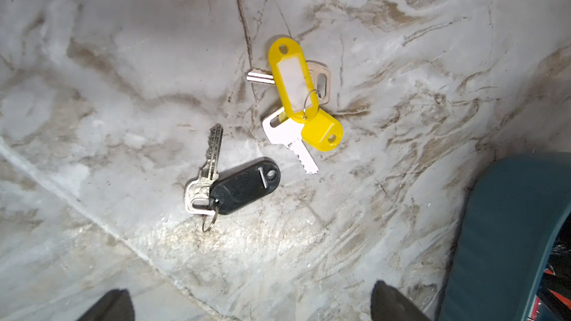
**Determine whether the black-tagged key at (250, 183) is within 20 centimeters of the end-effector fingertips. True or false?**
true

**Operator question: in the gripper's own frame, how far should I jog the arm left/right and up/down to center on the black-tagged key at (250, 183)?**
0.2 centimeters left, then 2.1 centimeters down

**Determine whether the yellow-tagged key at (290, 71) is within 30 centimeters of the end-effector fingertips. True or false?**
true

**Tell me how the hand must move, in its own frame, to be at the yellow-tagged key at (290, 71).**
2.2 centimeters right, then 4.2 centimeters up, then 10.8 centimeters forward

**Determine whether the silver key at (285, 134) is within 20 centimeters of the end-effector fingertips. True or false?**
true

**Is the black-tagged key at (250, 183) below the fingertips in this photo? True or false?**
false

